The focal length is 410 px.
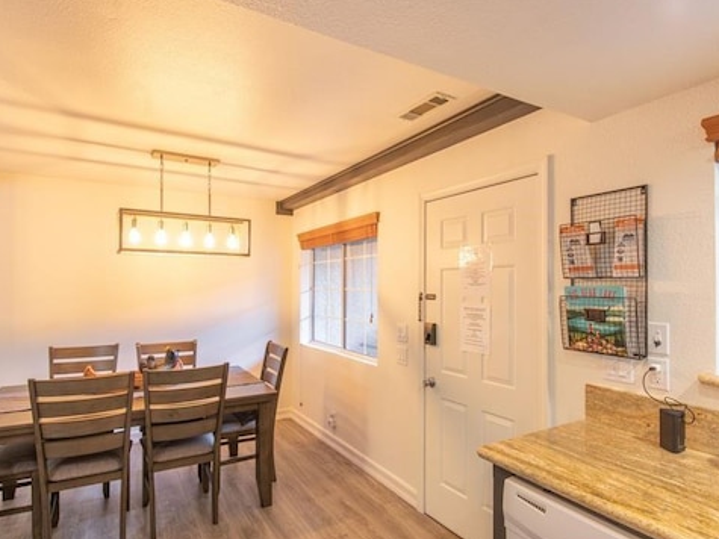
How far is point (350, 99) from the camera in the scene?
2168 mm

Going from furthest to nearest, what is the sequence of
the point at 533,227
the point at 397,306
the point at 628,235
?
the point at 397,306 > the point at 533,227 > the point at 628,235

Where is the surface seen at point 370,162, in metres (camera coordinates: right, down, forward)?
(0.07, -0.79, 3.13)

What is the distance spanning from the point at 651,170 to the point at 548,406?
109 cm

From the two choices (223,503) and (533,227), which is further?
(223,503)

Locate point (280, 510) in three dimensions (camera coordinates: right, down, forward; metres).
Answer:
(-0.52, 1.58, 2.62)

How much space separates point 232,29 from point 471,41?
0.89m

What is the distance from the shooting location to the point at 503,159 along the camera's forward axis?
7.33 feet

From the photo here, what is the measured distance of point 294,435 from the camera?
400 centimetres

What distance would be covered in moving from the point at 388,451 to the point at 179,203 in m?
2.99

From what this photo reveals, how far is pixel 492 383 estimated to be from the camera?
87.7 inches

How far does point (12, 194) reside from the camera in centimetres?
343

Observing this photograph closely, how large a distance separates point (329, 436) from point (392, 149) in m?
2.57

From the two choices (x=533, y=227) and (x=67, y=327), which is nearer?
(x=533, y=227)

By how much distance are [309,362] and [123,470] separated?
2.15m

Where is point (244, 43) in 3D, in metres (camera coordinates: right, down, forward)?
(-0.46, -0.89, 1.68)

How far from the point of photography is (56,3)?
143cm

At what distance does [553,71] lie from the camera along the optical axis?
4.74ft

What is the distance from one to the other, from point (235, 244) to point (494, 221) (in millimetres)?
1922

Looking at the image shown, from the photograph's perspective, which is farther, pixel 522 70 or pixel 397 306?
pixel 397 306

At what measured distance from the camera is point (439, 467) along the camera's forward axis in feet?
8.25

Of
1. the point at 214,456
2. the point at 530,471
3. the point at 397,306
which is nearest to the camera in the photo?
the point at 530,471

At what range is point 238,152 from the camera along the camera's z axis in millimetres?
2961
